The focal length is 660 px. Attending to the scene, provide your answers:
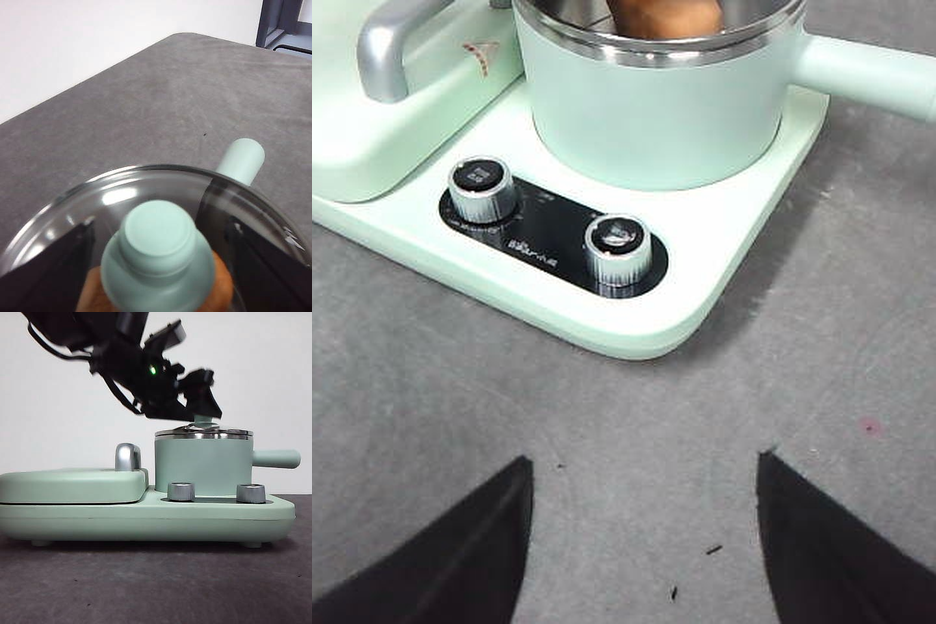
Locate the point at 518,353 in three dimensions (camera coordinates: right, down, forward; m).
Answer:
(-0.060, 0.023, 0.378)

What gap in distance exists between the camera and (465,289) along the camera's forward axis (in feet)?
1.198

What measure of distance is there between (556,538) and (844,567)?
25.3cm

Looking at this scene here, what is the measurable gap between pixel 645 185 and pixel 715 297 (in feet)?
0.256

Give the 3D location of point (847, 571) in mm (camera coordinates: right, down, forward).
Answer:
(27, 31, 80)

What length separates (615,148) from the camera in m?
0.358

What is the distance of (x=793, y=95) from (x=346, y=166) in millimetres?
267

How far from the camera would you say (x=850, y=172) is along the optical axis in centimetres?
46.1

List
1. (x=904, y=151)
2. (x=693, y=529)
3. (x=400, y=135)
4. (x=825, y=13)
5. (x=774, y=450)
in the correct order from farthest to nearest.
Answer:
(x=825, y=13)
(x=904, y=151)
(x=400, y=135)
(x=774, y=450)
(x=693, y=529)

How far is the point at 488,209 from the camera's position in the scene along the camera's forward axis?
352 millimetres

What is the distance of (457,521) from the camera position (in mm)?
95

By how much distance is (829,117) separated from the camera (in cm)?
49.7

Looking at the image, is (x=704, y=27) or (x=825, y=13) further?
(x=825, y=13)

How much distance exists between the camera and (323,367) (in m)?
0.375

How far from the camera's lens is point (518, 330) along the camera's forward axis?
0.387 m

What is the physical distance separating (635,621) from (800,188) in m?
0.296

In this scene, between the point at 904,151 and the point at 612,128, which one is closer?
the point at 612,128

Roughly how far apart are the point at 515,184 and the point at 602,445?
15.3cm

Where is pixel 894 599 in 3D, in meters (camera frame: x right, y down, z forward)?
(0.030, 0.032, 0.074)

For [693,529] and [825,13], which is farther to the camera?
[825,13]

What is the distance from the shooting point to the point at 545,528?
1.045 ft

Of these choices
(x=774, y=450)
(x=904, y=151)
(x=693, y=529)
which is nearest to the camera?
(x=693, y=529)

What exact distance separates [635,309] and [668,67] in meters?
0.116
